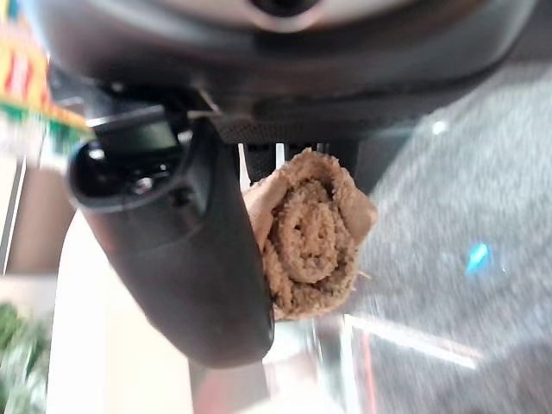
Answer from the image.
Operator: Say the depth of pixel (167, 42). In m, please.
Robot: About 0.047 metres
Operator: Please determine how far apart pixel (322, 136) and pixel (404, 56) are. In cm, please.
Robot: About 2.8 centimetres
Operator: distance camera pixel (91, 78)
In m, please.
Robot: About 0.052 metres
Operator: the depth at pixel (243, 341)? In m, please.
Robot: About 0.086 metres
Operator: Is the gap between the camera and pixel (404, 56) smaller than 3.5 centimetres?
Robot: No
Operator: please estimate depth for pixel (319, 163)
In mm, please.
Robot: About 86 millimetres
